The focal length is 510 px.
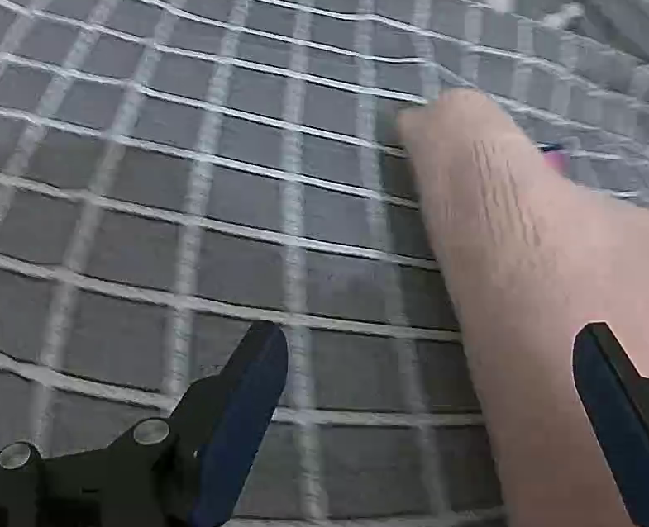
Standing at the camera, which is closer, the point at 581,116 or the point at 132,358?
the point at 132,358

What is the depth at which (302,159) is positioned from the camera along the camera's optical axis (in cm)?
24.5

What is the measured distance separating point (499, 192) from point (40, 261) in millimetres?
177

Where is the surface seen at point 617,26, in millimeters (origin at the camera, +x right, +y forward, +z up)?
(259, 367, 213)

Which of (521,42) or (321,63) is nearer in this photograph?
(321,63)

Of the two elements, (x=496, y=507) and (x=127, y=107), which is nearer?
(x=496, y=507)

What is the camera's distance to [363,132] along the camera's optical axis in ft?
0.88

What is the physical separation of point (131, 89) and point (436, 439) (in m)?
0.21

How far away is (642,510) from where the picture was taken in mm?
67

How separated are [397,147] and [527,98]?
148mm

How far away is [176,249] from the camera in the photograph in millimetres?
193

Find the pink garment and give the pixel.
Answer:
(603, 253)

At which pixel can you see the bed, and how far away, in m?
[124, 203], 0.197 m

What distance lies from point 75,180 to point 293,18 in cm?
19.3

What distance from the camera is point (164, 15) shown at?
10.80 inches

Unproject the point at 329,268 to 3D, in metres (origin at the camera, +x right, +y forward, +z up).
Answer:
(0.002, 0.211, -0.002)

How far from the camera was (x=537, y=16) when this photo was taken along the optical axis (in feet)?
1.20

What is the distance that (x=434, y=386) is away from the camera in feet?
0.62

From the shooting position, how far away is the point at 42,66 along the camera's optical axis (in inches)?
8.83
